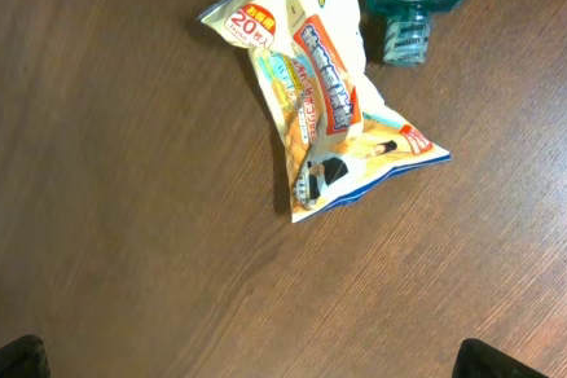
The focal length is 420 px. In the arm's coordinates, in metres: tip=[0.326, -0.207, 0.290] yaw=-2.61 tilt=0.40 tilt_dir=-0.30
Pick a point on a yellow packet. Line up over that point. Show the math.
Yellow packet: at (288, 18)
Where the gripper would land: (337, 208)
Gap right in the picture ≈ -0.038 m
Gap up in the picture ≈ 0.142 m
Picture right, in the arm's axes = (cos(yaw), sin(yaw)) = (cos(-2.61), sin(-2.61)) = (-0.862, -0.507)
Picture up, in the arm's axes = (-sin(yaw), cos(yaw)) = (0.507, -0.862)
Move = gap right × picture right + gap up × picture up = -0.038 × (-0.862, -0.507) + 0.142 × (0.507, -0.862) = (0.105, -0.103) m
Goal = tip + move = (0.326, -0.207) + (0.105, -0.103) = (0.431, -0.310) m
Distance to move = √(0.105² + (-0.103)²) = 0.147 m
Lined up before moving (within 0.02 m)? 0.147 ≥ 0.02, so no
